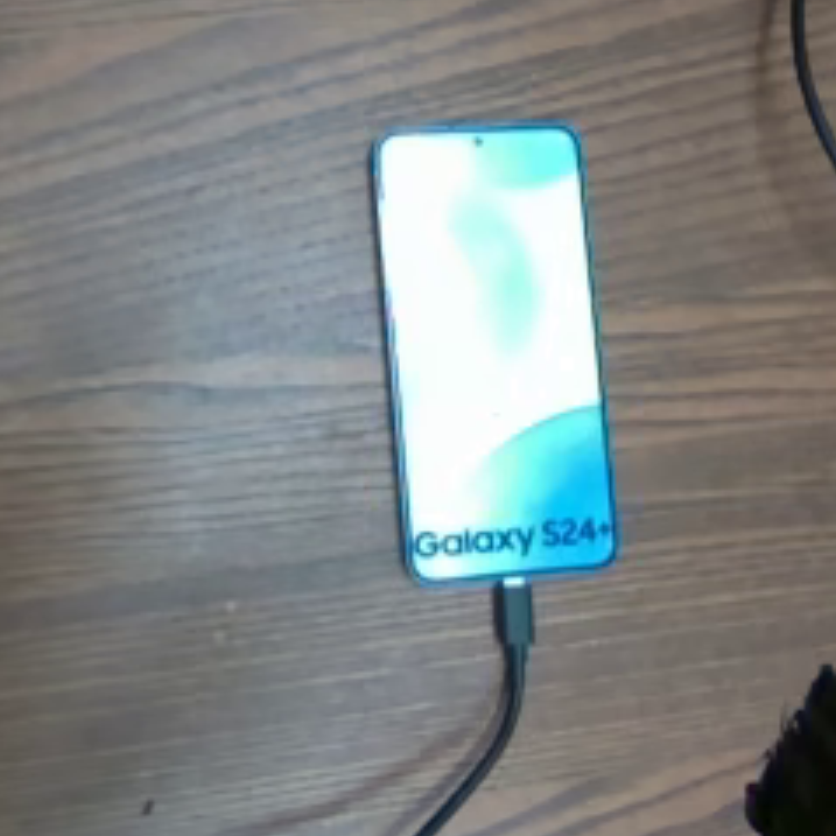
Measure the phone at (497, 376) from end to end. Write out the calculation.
True span: about 15.7 cm
Edges: (476, 129), (514, 575)
Span in pixels = sqrt((514 - 476)^2 + (575 - 129)^2) = 448 px
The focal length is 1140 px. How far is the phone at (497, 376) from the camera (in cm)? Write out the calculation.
Depth = focal length * true span / span in pixels = 1140 * 15.7 / 448 = 40.0 cm
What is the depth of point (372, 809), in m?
0.388
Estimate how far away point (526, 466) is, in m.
0.395
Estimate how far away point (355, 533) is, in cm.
39.5
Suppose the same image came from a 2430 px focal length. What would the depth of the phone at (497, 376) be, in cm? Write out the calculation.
Depth = focal length * true span / span in pixels = 2430 * 15.7 / 448 = 85.2 cm
